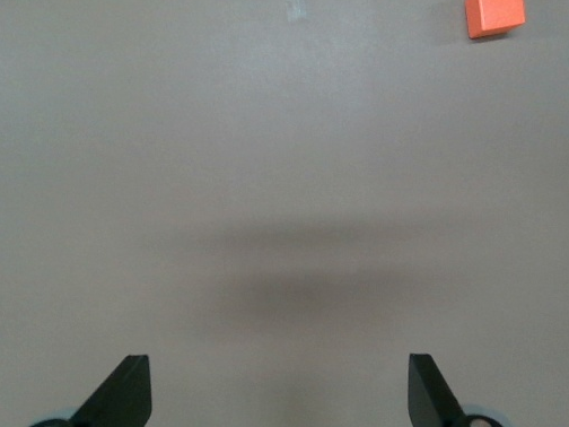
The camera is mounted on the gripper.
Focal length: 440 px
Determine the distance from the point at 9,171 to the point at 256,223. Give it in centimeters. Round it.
Roughly 35 centimeters.
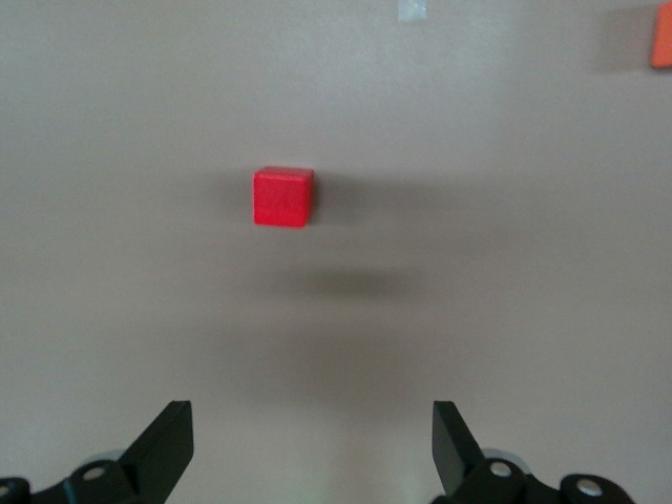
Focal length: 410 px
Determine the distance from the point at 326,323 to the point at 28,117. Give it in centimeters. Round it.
Roughly 37 centimeters.
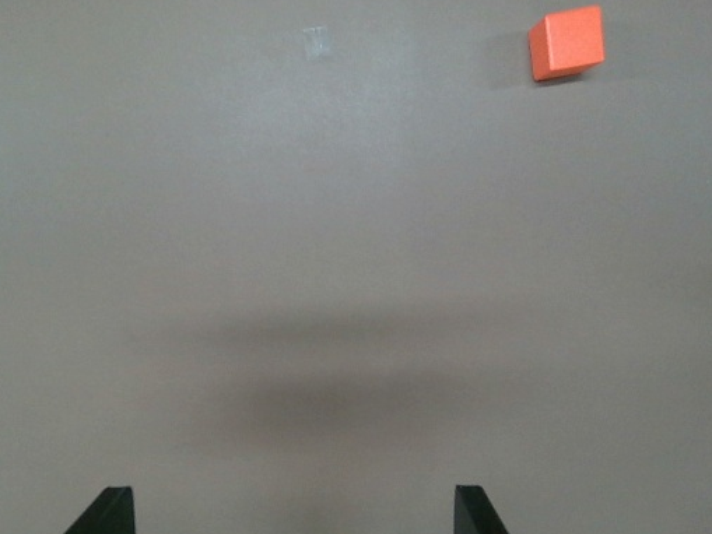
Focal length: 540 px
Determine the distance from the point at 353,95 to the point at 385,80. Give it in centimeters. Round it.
Roughly 4 centimeters.
